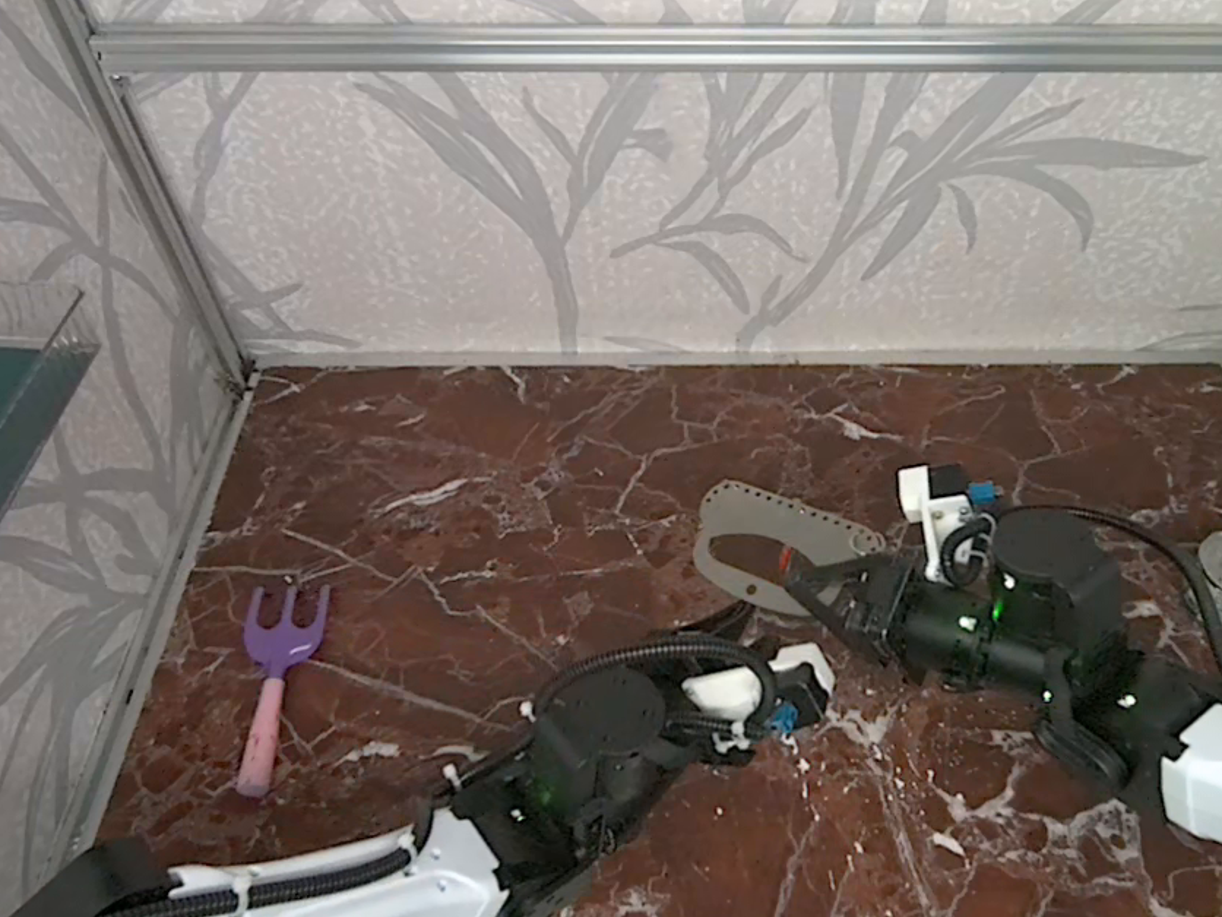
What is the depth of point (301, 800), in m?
0.910
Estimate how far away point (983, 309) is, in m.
1.240
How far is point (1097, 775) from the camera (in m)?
0.596
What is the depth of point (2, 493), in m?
0.701
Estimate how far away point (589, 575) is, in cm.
105.9
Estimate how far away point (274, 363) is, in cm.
125.7
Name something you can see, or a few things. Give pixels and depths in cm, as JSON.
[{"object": "purple pink toy rake", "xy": [290, 641], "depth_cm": 99.4}]
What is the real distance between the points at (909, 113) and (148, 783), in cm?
92.1
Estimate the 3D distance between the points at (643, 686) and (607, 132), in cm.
62.7
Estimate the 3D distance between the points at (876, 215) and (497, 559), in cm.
53.4
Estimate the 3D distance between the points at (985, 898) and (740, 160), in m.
0.715
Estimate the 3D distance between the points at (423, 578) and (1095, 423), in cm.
73.9
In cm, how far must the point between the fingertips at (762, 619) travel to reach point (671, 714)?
12.5
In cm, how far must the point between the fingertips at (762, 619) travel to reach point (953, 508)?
16.1
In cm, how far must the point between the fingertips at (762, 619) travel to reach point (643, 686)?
18.4
